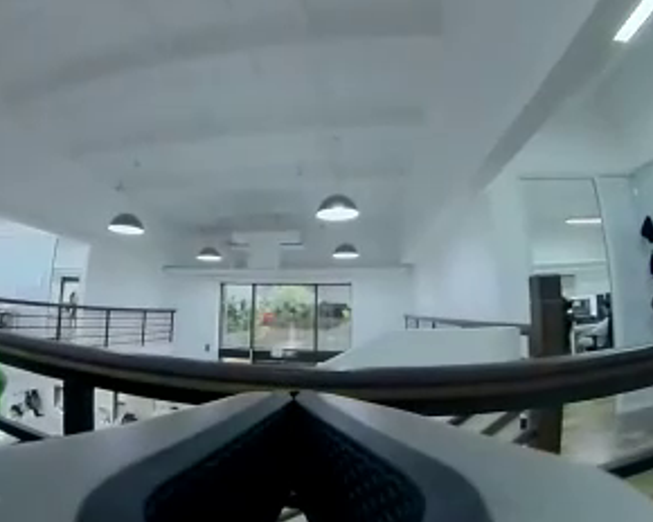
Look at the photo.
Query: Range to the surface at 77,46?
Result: about 2.36m
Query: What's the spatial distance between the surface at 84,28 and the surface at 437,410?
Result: about 3.66m
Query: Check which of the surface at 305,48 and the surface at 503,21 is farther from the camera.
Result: the surface at 305,48
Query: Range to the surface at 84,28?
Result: about 2.19m
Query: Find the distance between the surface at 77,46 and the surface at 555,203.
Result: about 4.86m
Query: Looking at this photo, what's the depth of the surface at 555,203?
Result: about 3.00m
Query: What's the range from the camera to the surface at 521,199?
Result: about 2.79m
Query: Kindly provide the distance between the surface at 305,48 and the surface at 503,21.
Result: about 1.80m
